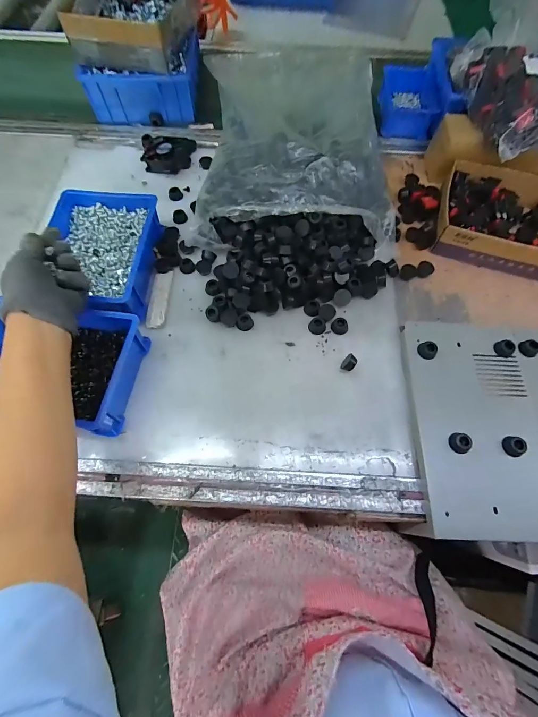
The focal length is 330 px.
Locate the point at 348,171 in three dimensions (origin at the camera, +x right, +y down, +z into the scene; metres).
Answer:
(0.119, -0.281, 0.495)

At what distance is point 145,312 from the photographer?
1.583 feet

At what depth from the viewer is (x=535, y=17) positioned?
0.546m

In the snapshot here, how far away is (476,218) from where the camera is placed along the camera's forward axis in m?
0.523

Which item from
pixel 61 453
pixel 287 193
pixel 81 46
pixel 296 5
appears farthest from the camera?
pixel 296 5

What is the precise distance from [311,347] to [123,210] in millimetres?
359

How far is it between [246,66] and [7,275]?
23.15 inches

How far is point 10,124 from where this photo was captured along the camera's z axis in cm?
65.9

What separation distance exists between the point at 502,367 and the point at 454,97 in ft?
1.556

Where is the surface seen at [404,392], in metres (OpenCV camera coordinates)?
(0.181, 0.046, 0.440)

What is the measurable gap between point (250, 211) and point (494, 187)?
404 mm

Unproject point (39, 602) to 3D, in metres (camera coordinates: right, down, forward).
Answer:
(-0.126, 0.134, 0.181)

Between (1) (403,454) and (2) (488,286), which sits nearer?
(1) (403,454)

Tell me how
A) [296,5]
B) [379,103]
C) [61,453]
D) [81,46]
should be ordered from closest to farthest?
[61,453]
[81,46]
[379,103]
[296,5]

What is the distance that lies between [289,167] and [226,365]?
30.4 cm

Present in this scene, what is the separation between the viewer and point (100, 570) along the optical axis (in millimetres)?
890

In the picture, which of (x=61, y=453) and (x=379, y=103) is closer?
(x=61, y=453)

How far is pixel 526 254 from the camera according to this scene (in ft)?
1.588

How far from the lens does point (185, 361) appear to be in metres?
0.464

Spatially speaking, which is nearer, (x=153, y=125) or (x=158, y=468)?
(x=158, y=468)

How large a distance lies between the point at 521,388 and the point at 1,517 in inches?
22.12

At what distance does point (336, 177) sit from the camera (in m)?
0.491

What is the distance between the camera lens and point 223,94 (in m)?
0.615
